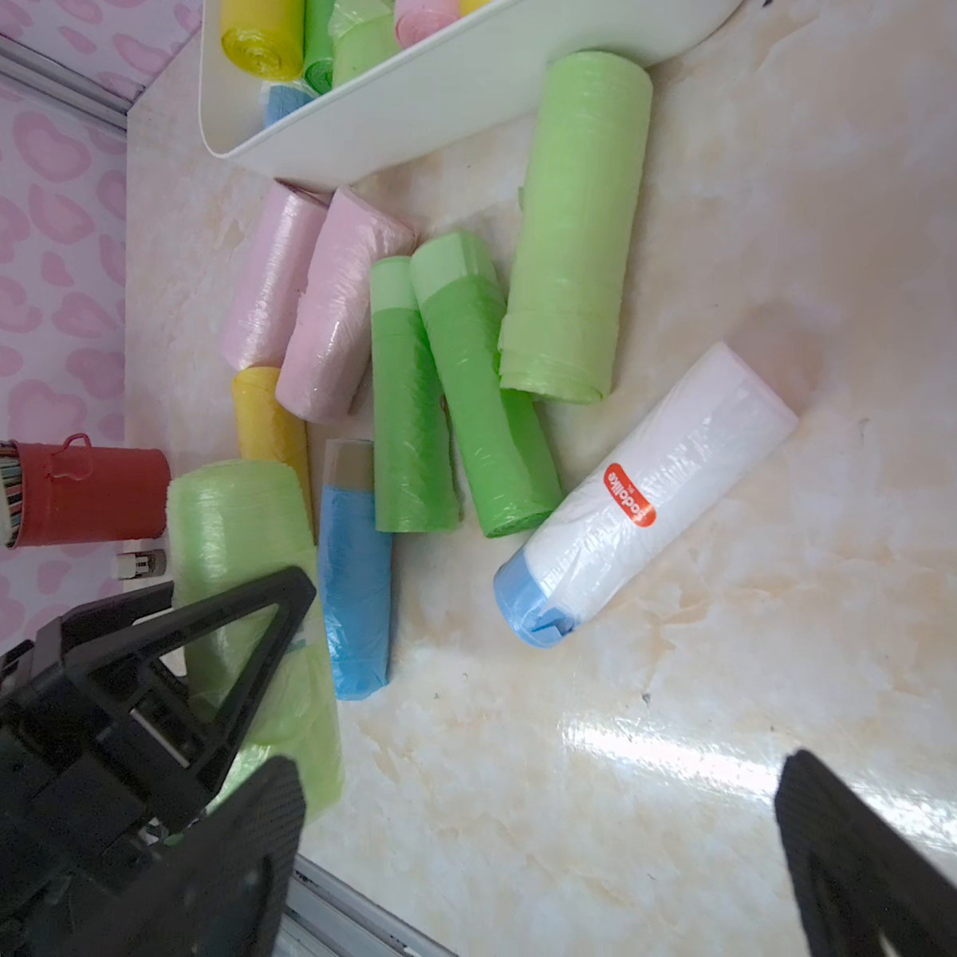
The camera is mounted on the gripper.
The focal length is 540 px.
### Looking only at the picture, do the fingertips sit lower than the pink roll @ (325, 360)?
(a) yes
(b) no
a

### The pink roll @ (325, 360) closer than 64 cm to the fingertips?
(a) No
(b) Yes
b

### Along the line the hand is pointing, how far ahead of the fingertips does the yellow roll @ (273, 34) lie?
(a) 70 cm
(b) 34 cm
b

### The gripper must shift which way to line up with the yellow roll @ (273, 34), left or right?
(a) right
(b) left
b

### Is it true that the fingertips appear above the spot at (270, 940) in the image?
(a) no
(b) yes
b

